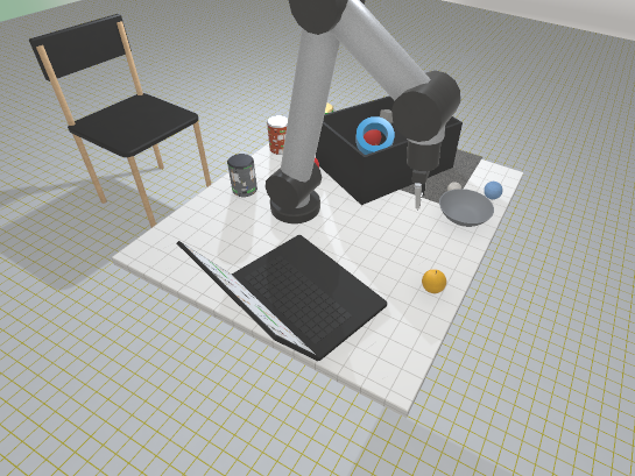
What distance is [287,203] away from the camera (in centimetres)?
127.5

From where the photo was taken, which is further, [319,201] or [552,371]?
[552,371]

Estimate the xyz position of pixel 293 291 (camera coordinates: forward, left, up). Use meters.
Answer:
(1.118, 0.055, -0.128)

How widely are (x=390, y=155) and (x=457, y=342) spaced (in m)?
0.950

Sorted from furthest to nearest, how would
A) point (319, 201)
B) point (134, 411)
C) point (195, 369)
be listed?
point (195, 369)
point (134, 411)
point (319, 201)

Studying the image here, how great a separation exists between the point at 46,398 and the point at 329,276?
1252mm

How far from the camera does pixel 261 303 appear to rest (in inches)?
43.00

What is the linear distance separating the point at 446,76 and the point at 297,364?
126.4 cm

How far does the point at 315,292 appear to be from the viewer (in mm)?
1114

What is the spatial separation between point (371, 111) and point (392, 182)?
287mm

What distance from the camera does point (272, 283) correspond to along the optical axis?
113.8 cm

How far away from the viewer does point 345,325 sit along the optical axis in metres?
1.043

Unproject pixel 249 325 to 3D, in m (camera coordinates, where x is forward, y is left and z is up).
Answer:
(1.066, 0.148, -0.196)

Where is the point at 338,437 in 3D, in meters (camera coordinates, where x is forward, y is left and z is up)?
(1.612, -0.077, -0.688)

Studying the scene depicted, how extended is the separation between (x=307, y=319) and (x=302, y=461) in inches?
29.54

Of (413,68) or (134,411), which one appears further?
(134,411)

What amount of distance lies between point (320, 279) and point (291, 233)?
0.200 metres

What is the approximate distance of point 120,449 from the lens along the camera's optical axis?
1.621 meters

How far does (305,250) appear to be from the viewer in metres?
1.219

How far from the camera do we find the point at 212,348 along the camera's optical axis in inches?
74.49

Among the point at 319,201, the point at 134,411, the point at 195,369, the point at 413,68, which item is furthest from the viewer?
the point at 195,369

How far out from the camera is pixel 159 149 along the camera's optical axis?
272.1cm
